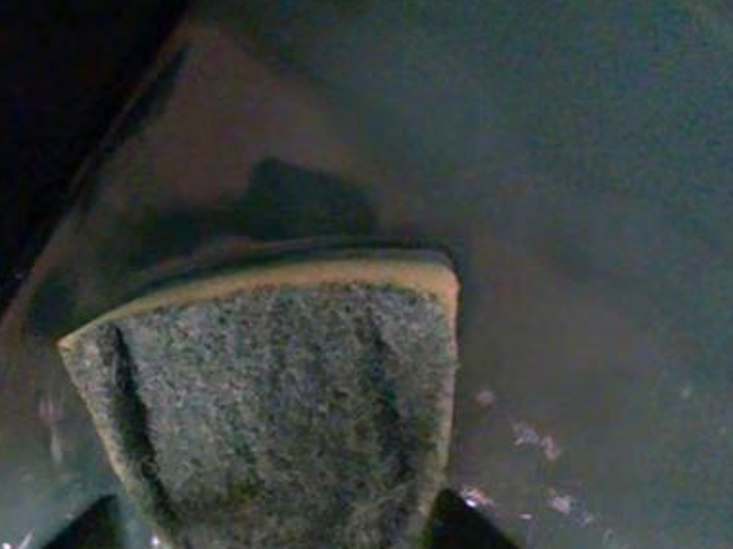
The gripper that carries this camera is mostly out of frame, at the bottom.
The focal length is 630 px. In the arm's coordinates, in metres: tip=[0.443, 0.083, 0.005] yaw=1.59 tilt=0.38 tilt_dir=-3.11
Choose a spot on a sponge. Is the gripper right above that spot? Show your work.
Sponge: pixel (265, 375)
Spot straight below the gripper: (275, 527)
Offset right in the image ≈ -0.002 m
Offset up in the image ≈ 0.026 m
Image right, in the arm's axes = (cos(yaw), sin(yaw)) = (cos(1.59), sin(1.59)) = (-0.019, 1.000)
Image up, in the arm's axes = (-sin(yaw), cos(yaw)) = (-1.000, -0.019)
Move = offset right × image right + offset up × image up = -0.002 × (-0.019, 1.000) + 0.026 × (-1.000, -0.019) = (-0.026, -0.002) m
Goal = tip + move = (0.443, 0.083) + (-0.026, -0.002) = (0.417, 0.081) m
Length of the move = √((-0.026)² + (-0.002)²) = 0.026 m
Lined up (within 0.02 m)? 0.026 ≥ 0.02, so no
